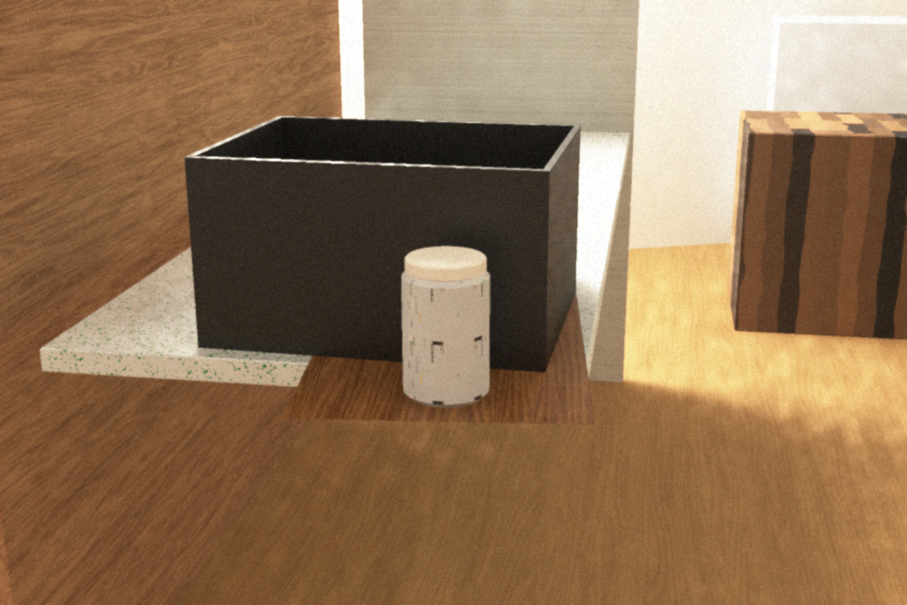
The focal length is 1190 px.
Depth reading at the jar at <445, 326>?
116 cm

Which is nearer to the camera, would you say: the point at <235, 226> or the point at <306, 153>?
the point at <235, 226>

Checking: how far is the point at <306, 153> from the jar at <445, 326>?
51 cm

Let me check the distance from the point at <235, 226> to the point at <568, 278>.
41 cm

Would you say the point at <883, 42> is behind the point at <568, 278>, depth-wise, from the camera's view?
yes

I need to know: is the point at <486, 252> nearer the camera than the point at <847, 334> is?
yes

Compute the depth of the point at <426, 90> in camera coordinates.
282 cm

